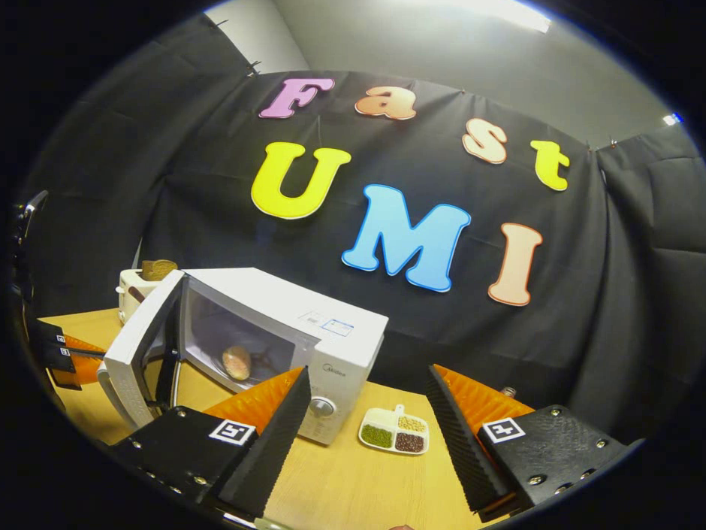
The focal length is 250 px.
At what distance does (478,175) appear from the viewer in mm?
667

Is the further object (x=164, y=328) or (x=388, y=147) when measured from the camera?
(x=388, y=147)

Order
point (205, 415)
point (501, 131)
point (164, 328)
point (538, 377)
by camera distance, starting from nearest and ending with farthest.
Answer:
point (205, 415) → point (164, 328) → point (538, 377) → point (501, 131)

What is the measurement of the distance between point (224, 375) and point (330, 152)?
80.1 cm

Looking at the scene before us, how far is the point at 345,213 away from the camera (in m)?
0.728

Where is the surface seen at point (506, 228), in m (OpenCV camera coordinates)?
(0.487, -0.135, 0.639)

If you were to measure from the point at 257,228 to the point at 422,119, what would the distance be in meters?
0.753

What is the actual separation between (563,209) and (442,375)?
2.973ft

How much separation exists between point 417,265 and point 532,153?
2.316 feet

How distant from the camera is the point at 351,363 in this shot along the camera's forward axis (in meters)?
0.283

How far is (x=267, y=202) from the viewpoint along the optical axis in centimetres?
76.2

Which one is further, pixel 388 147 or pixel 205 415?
pixel 388 147

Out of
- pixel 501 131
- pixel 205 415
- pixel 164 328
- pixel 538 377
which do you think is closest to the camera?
pixel 205 415

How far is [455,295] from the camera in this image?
0.655 m

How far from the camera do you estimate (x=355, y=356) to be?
293mm

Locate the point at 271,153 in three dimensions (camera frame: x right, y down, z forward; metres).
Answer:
(-0.311, -0.474, 0.772)

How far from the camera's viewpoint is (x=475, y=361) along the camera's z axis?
0.620 meters

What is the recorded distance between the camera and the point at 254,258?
2.530ft

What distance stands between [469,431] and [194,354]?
1.805ft

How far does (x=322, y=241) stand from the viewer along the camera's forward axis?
2.410ft

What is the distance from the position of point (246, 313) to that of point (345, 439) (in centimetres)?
32.4

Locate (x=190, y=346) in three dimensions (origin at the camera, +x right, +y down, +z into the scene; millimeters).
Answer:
(-377, 206, 426)

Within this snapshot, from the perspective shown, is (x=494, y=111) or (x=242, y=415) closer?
(x=242, y=415)
